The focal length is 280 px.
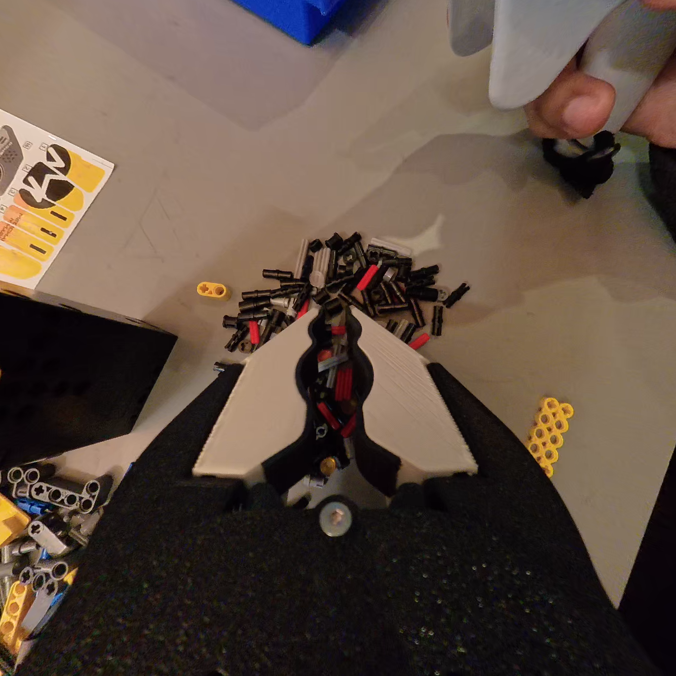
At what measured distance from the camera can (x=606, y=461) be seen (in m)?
0.15

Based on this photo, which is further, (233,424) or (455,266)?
(455,266)

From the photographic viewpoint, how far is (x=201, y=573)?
0.04 metres

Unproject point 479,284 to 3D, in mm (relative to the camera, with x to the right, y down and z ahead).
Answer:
(79, -30, 160)

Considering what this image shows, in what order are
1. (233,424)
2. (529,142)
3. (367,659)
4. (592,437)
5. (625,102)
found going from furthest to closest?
(529,142), (592,437), (625,102), (233,424), (367,659)

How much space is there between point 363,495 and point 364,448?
8.9 cm

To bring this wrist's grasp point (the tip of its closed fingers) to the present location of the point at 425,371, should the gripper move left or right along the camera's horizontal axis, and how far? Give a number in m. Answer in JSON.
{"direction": "right", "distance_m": 0.028}

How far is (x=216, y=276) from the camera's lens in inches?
6.32

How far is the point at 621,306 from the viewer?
0.16 meters

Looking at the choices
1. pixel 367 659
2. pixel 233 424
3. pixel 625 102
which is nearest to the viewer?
pixel 367 659

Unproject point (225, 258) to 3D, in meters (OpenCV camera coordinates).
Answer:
(-0.064, -0.046, 0.162)

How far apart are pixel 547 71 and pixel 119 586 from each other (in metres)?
0.17

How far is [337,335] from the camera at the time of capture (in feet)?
0.50

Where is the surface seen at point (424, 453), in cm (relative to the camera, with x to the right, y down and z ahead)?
(2.1, 2.8, 6.8)

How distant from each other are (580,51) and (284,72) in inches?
6.07

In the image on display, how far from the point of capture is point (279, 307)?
0.513 ft

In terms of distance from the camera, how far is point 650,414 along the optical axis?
14.9 cm

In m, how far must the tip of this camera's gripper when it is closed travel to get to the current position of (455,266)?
0.07

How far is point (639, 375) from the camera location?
0.15 meters

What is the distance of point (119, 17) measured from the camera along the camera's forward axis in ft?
0.60

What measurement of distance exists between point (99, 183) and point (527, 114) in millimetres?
234

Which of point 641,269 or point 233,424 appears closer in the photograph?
point 233,424

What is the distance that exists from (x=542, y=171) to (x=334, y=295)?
0.14 metres

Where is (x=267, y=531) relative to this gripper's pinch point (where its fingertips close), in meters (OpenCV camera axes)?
(-0.012, 0.049, -0.103)

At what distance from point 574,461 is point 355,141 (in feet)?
0.71

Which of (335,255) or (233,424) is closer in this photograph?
(233,424)

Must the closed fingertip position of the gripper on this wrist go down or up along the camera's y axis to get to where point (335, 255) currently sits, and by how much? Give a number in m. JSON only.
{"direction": "up", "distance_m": 0.031}
